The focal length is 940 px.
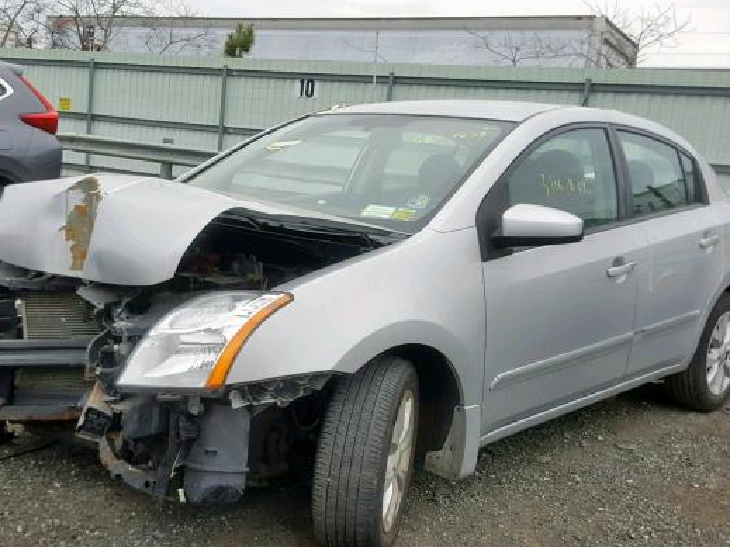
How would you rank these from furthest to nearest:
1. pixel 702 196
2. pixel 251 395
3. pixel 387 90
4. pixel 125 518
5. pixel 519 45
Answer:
pixel 519 45
pixel 387 90
pixel 702 196
pixel 125 518
pixel 251 395

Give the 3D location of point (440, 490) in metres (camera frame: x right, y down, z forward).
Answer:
(0.31, 0.88, 3.80)

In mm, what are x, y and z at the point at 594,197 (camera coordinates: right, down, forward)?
(1026, -340, 4236)

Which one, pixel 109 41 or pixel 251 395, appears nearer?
pixel 251 395

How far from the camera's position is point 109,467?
9.59 feet

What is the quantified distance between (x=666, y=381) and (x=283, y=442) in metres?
2.72

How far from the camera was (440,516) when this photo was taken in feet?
11.7

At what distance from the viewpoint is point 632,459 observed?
443 centimetres

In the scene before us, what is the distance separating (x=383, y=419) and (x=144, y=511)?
994mm

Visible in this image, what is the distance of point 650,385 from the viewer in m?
5.40

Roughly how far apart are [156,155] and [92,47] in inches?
824

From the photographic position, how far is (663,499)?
3.98 m

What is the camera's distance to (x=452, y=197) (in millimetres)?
3562

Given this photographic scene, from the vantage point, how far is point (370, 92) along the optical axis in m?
14.7

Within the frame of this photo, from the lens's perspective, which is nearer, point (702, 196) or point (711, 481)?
point (711, 481)

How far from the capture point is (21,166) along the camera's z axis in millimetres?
7085

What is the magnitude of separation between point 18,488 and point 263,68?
12978 mm

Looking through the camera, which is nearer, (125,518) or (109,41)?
(125,518)

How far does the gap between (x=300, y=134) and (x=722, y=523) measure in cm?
249

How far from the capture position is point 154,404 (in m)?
2.79

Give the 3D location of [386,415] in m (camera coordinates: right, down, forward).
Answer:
(0.07, 0.46, 3.00)

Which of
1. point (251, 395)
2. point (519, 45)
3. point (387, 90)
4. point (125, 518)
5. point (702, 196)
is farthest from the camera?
point (519, 45)

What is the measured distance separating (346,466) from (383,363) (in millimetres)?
366
